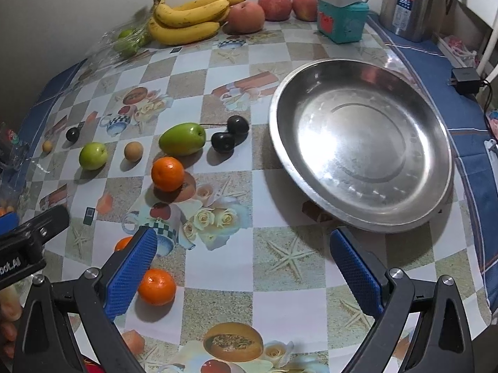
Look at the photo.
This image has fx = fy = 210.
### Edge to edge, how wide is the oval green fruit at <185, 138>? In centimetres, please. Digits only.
3.5

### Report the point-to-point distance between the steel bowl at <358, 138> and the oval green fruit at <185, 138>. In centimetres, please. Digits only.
19.7

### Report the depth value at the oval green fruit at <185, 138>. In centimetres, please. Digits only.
22.2

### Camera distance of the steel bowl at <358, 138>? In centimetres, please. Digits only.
22.4

